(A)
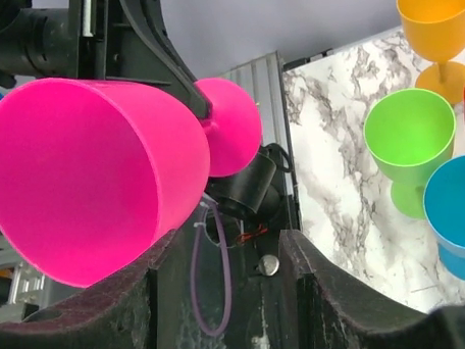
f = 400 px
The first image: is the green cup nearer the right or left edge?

Right

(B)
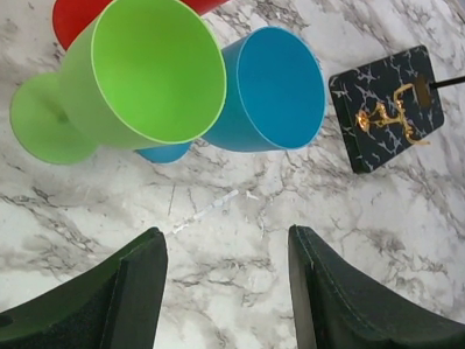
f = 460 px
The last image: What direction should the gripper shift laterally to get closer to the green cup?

Left

